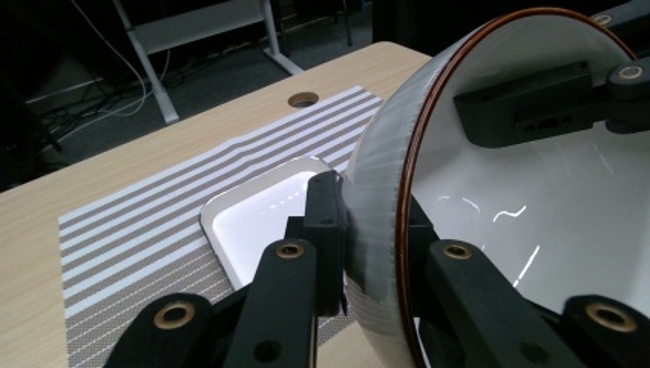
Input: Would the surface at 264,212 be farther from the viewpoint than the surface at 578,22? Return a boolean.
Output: True
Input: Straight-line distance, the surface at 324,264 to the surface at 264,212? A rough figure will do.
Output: 29 centimetres
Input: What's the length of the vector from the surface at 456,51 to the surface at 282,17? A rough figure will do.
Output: 269 centimetres
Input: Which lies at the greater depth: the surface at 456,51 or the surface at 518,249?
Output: The surface at 518,249
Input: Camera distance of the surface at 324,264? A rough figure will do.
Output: 8 centimetres
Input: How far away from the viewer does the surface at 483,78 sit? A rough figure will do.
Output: 10 centimetres
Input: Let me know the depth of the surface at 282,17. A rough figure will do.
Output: 245 centimetres
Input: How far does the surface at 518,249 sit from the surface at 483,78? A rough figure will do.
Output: 8 centimetres
